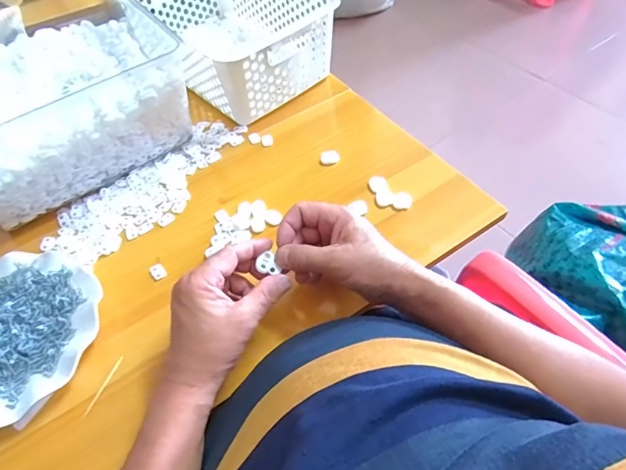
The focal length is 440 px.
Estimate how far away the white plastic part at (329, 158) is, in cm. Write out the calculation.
Endpoints: (319, 157), (340, 157)
True size ≈ 2.6 cm
Size in the image = 340 − 319 = 21 px
Distance = focal length × true size ÷ size in the image = 440 × 2.6 ÷ 21 = 54.5 cm
